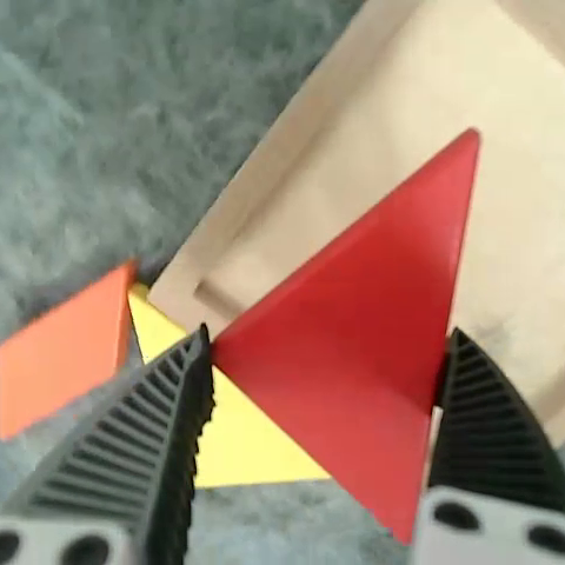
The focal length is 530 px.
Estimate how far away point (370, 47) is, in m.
0.12
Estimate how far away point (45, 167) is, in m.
0.14
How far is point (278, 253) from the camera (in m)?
0.14
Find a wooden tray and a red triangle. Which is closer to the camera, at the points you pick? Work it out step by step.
Wooden tray: pixel (258, 165), depth ≈ 13.1 cm
Red triangle: pixel (369, 306), depth ≈ 10.2 cm
Compare the depths: 10.2 < 13.1
Closer to the camera: red triangle
